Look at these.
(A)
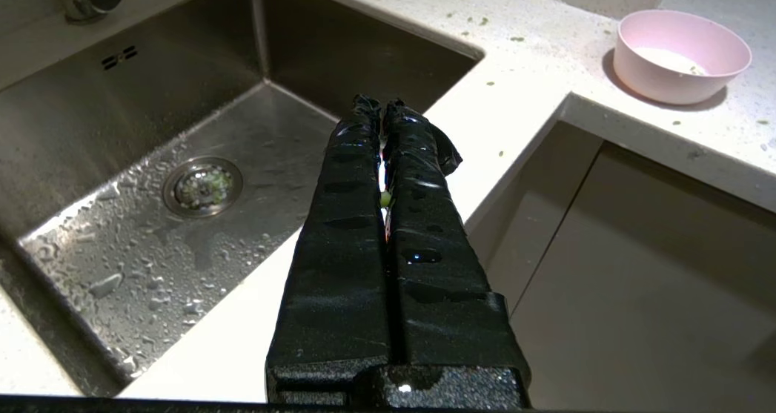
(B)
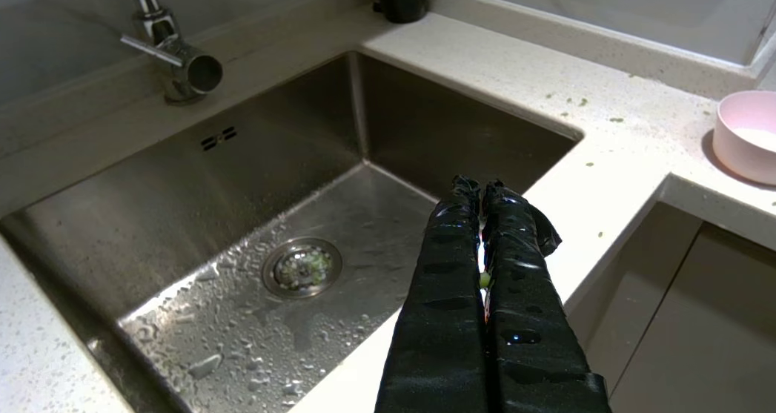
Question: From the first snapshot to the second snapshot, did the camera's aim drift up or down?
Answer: up

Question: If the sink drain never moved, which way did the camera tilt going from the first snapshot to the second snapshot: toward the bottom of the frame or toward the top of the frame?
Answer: toward the top of the frame

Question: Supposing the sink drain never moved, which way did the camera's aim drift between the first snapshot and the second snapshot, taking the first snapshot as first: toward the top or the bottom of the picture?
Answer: the top

